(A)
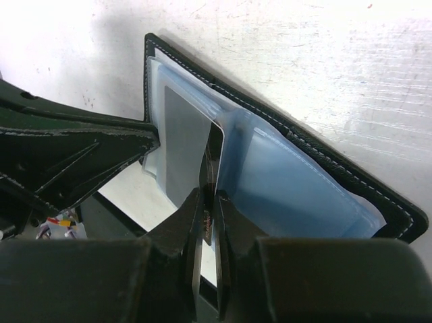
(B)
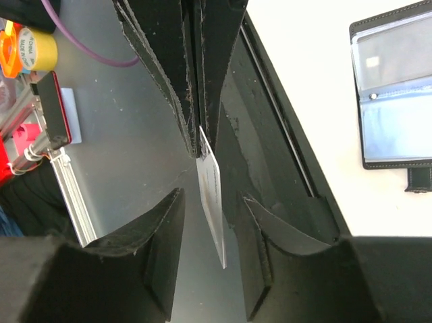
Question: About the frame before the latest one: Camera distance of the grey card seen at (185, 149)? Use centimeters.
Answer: 15.6

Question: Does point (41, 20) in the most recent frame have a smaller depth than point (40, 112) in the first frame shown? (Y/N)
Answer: N.

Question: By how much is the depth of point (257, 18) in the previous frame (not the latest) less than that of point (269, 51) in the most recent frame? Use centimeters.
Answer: 22.5

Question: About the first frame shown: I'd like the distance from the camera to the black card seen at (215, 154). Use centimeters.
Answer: 12.9

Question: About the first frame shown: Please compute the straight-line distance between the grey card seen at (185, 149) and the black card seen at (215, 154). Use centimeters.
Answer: 3.1

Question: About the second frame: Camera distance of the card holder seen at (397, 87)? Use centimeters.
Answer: 26.7

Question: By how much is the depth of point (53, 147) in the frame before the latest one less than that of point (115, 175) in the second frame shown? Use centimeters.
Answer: 38.9

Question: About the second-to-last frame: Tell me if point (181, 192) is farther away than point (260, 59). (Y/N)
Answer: Y.

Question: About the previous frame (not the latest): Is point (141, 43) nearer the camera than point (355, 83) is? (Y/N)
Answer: N.

